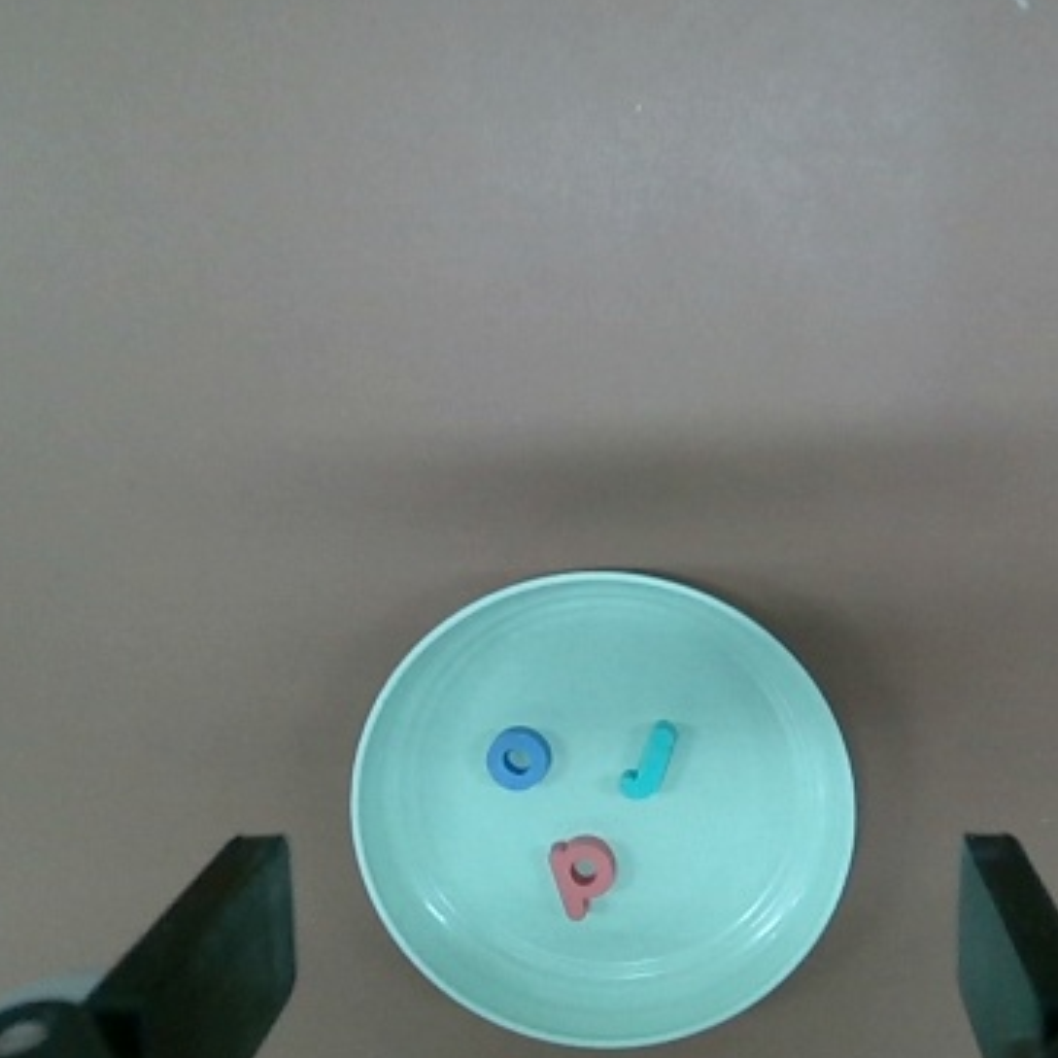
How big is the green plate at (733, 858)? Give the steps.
True span ≈ 19.7 cm
Edges: (351, 808), (852, 808)
Span in pixels = 852 - 351 = 501 px
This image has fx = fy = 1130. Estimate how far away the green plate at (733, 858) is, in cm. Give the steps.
Distance from the camera = focal length * true span / span in pixels = 1130 * 19.7 / 501 = 44.4 cm
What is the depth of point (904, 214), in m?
0.434
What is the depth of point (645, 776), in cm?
45.1
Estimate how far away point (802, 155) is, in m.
0.432
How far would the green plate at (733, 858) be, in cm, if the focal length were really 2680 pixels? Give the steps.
Distance from the camera = focal length * true span / span in pixels = 2680 * 19.7 / 501 = 105.4 cm
